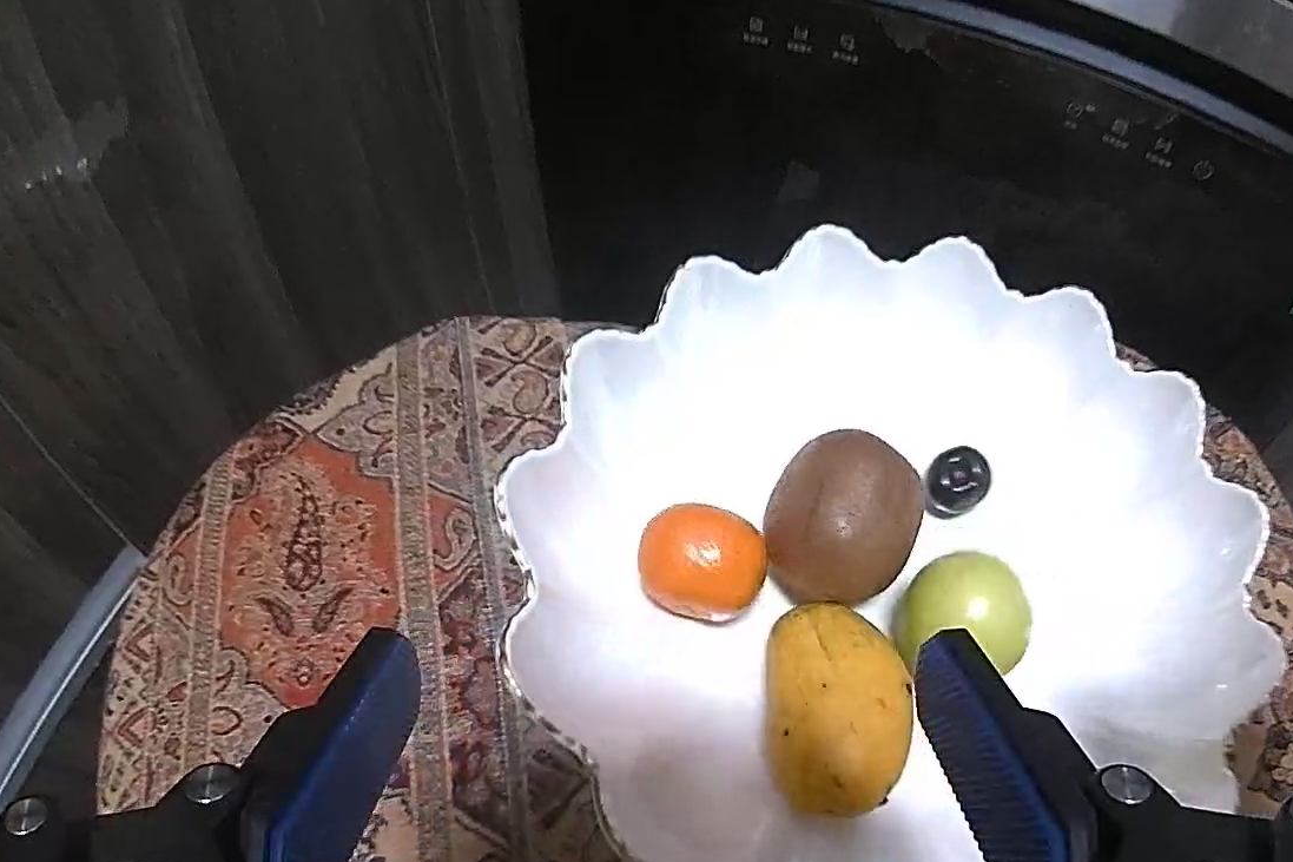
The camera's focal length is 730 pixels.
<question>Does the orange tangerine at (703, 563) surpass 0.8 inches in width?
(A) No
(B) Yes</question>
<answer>(B) Yes</answer>
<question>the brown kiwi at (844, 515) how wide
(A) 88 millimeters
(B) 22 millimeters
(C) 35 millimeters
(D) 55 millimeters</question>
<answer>(D) 55 millimeters</answer>
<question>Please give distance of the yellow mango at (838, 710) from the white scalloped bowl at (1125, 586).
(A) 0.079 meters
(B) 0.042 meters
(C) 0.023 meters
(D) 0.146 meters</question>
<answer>(D) 0.146 meters</answer>
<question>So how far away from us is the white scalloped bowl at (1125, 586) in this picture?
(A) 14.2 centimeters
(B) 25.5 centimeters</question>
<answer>(B) 25.5 centimeters</answer>
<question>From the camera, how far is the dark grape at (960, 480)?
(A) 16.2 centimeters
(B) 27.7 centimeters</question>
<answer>(B) 27.7 centimeters</answer>
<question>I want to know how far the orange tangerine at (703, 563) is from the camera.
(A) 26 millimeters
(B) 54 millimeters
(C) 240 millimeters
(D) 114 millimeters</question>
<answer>(C) 240 millimeters</answer>
